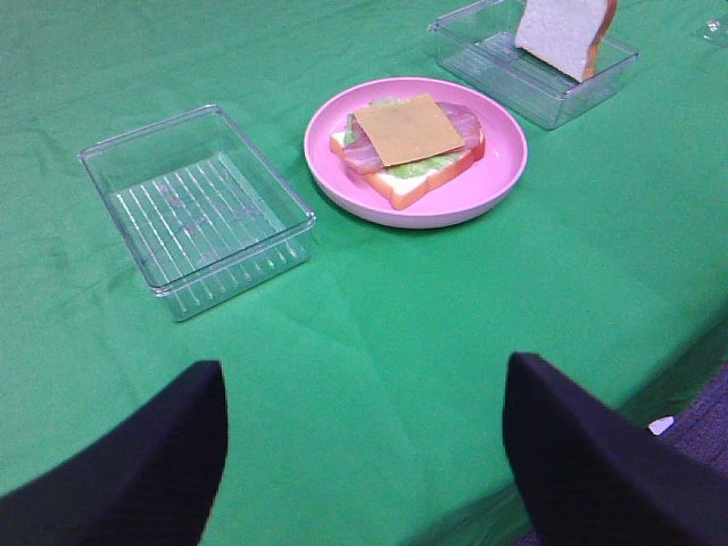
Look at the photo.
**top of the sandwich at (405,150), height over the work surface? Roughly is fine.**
Its top is 4 cm up.

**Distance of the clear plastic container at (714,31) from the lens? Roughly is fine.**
That's 73 cm.

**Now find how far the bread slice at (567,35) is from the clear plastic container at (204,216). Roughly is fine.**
Close to 45 cm.

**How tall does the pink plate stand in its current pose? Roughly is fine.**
It stands 3 cm high.

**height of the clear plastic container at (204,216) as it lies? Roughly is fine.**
It stands 5 cm high.

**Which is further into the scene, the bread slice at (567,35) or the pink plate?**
The bread slice is farther.

